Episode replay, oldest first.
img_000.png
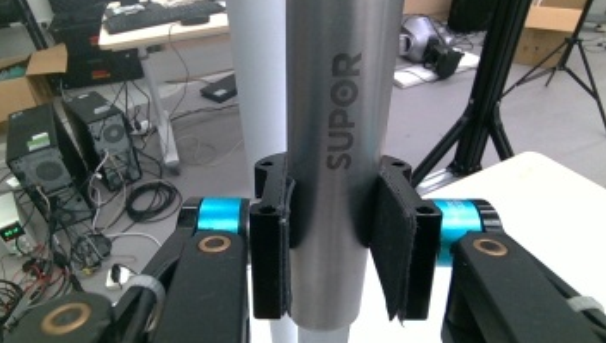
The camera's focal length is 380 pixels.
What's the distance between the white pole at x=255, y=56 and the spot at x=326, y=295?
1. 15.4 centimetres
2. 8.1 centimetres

2

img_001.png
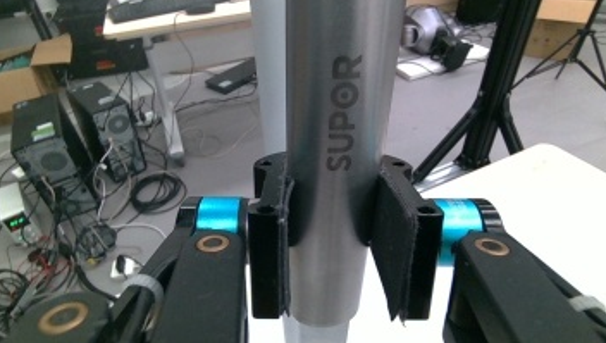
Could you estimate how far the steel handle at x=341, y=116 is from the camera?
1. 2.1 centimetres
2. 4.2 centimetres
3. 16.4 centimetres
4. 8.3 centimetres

4

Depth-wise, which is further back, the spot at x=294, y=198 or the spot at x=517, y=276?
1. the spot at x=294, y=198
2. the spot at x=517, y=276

1

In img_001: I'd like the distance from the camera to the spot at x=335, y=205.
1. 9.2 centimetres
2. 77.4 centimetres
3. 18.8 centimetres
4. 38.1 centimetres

1

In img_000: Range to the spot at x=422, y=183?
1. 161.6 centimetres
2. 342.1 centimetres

1

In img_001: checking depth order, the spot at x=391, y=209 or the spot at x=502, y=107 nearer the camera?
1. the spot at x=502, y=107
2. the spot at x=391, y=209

2

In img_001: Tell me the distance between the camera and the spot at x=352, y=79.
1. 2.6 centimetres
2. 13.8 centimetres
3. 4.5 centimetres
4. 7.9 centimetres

4

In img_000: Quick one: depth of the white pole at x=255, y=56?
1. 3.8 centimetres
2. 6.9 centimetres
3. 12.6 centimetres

3

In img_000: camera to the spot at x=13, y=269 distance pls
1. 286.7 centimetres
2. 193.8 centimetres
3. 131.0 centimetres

3

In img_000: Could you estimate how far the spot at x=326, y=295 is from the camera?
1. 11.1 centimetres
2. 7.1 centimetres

1

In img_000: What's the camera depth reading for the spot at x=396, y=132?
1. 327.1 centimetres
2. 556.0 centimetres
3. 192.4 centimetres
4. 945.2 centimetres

3

